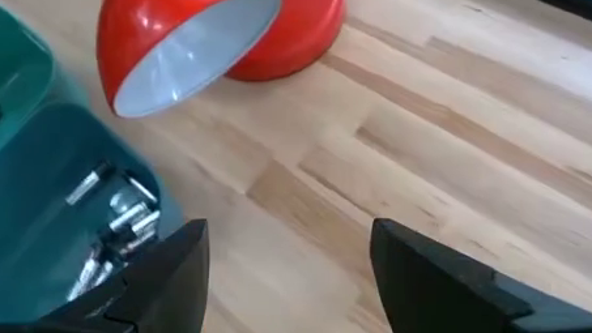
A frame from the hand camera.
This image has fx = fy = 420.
Farther one, the spot at (49,158) or the red desk lamp located at (183,7)?
the spot at (49,158)
The spot at (329,72) from the red desk lamp located at (183,7), distance? (Unit: inches)
about 7.8 inches
whether the spot at (553,310) is farther from the viewer than the spot at (514,28)
no
Work out how far the spot at (329,72) is from the camera's viewpoint. (Unit: inches)
about 14.8 inches
Distance of the spot at (540,149) relative to the spot at (553,310)? (Unit: inches)
about 12.2 inches
Q: distance between the spot at (514,28) and the spot at (49,158)? (Unit: inches)
about 15.9 inches
Find the depth of the spot at (540,149). (Unit: inches)
about 13.2 inches
